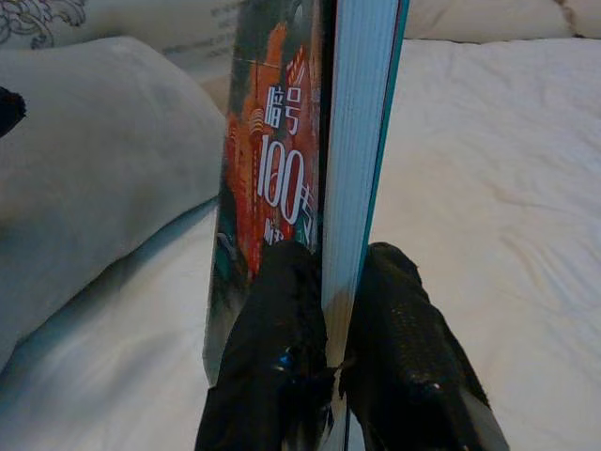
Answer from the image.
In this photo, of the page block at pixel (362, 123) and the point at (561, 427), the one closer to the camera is the page block at pixel (362, 123).
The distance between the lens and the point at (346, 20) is 6.2 cm.
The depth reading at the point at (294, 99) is 10.8 cm.
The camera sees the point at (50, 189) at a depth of 29.4 cm.
